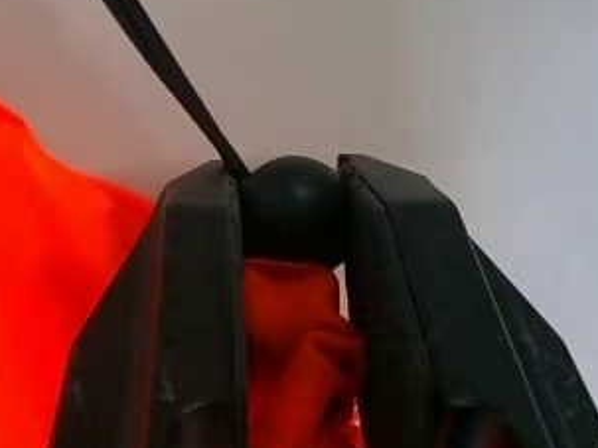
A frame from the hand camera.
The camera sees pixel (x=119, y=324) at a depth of 0.07 m.
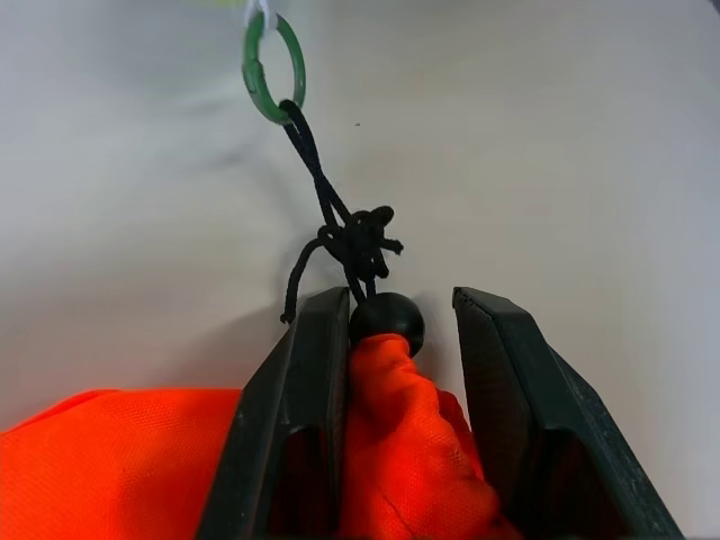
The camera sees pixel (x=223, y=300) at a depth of 0.10 m.
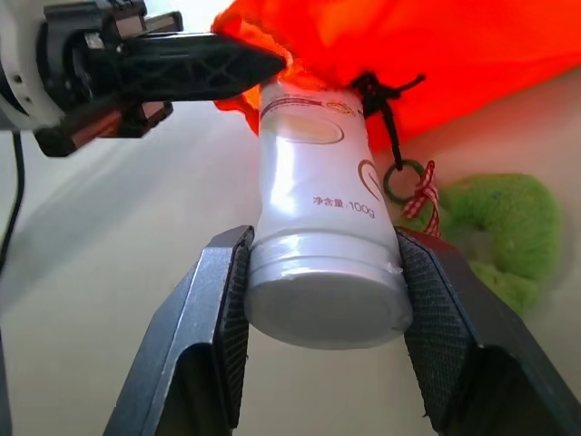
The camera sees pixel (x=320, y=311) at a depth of 0.08 m.
